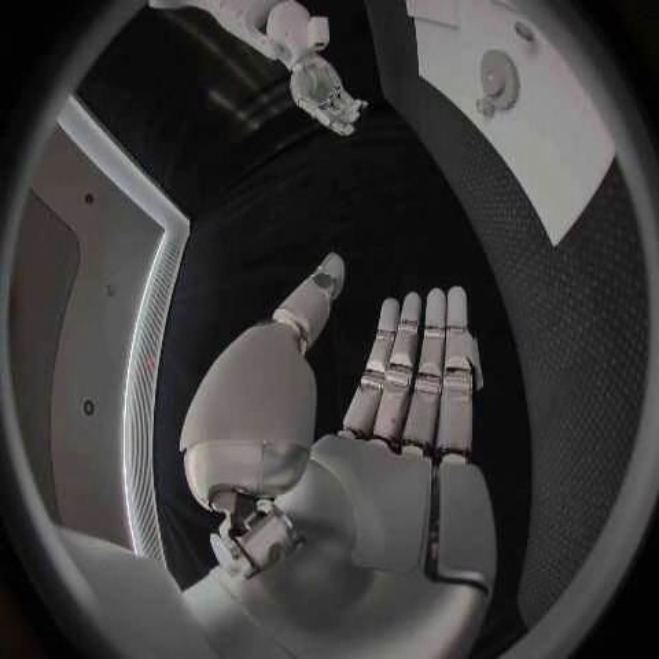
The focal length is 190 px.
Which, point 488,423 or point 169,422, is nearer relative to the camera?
point 488,423

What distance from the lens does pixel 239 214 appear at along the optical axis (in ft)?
3.503

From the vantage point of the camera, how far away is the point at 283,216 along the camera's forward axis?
954 millimetres

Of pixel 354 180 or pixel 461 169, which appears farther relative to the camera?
pixel 354 180

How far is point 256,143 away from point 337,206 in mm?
706

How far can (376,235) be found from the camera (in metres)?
0.654

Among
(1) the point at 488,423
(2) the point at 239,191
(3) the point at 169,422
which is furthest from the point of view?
(2) the point at 239,191

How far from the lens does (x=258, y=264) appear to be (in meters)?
0.925

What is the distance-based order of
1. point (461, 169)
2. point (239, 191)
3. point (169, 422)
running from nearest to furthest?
point (461, 169) < point (169, 422) < point (239, 191)

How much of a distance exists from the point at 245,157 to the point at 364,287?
1.138 metres

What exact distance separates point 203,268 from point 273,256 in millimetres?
578

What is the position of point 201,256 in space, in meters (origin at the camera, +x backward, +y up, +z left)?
(-1.101, 0.416, 0.924)

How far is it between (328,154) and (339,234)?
1.845 ft

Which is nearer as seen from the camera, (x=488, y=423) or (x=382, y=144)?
(x=488, y=423)

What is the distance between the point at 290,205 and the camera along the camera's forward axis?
95.8 cm

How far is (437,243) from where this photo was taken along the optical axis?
1.634 feet

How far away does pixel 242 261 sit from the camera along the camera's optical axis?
0.964m

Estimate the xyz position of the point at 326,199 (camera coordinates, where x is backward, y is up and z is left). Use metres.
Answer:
(-0.901, 0.546, 0.033)

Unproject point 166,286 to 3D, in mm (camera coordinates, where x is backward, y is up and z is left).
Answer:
(-1072, 261, 1238)

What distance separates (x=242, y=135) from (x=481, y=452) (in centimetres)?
159.8

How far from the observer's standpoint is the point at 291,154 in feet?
3.487

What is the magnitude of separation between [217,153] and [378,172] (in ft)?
3.343

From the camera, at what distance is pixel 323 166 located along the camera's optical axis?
3.157 feet
